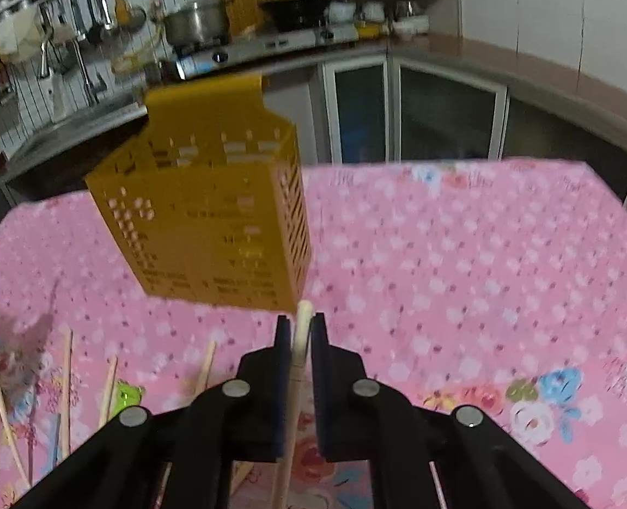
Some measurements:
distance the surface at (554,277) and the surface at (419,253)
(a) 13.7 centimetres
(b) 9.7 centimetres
a
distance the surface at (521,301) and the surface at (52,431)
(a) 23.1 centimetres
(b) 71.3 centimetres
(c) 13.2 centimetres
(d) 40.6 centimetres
d
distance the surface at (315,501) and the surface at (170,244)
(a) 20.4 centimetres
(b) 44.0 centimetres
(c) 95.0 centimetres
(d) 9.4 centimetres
a
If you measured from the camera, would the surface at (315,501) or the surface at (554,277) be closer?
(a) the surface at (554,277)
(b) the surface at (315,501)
b
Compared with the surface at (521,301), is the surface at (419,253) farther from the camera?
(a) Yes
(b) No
a
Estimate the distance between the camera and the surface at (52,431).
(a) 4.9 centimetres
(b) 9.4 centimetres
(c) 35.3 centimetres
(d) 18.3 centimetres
d
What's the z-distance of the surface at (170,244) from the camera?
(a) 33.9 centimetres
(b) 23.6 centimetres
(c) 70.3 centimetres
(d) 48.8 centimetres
b
